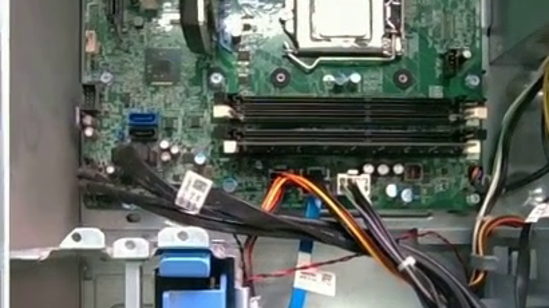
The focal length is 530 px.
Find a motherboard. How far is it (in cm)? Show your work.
Location: (268, 38)
Edges: (83, 57), (482, 57)
Size in the image = 482 - 83 = 399 px
Real size ≈ 24.3 cm
Depth = focal length × real size / size in the image = 530 × 24.3 / 399 = 32.3 cm
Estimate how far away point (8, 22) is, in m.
0.170
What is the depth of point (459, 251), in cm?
33.0
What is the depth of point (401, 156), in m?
0.320
